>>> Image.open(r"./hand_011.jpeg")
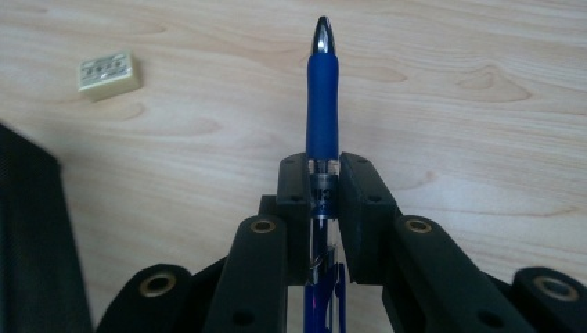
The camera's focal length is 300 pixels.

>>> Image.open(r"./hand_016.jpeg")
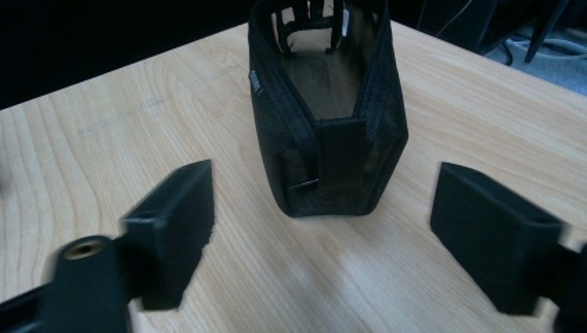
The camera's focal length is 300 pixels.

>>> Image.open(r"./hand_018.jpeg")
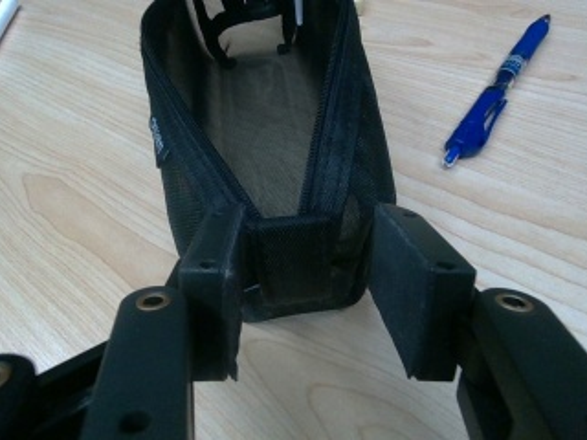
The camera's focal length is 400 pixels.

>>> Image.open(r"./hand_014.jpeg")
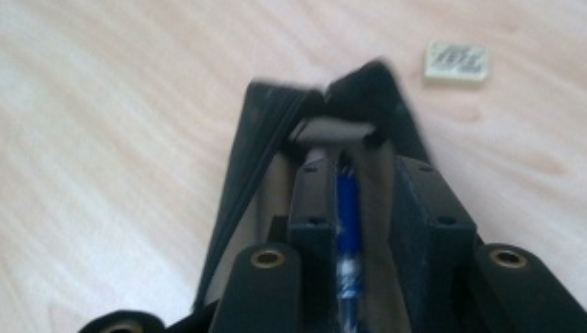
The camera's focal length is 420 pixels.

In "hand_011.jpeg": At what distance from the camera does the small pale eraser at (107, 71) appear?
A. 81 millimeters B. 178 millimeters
B
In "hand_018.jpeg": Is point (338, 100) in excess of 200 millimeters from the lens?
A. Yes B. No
B
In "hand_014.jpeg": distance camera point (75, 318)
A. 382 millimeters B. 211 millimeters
B
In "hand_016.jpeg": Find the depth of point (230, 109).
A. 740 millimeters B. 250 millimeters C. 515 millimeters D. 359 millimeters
B
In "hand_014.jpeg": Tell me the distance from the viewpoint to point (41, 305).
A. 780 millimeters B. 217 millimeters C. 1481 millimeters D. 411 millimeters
B
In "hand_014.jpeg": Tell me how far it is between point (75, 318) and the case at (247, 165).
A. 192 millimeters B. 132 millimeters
B
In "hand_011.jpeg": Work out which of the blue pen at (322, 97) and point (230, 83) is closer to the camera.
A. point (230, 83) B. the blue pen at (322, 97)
B
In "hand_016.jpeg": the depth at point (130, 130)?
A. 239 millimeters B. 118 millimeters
A
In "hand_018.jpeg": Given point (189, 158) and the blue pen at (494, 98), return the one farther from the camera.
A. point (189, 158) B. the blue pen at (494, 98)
B
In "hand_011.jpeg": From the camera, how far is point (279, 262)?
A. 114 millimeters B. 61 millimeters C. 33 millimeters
B
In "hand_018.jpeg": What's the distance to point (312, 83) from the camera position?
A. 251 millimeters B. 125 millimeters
A
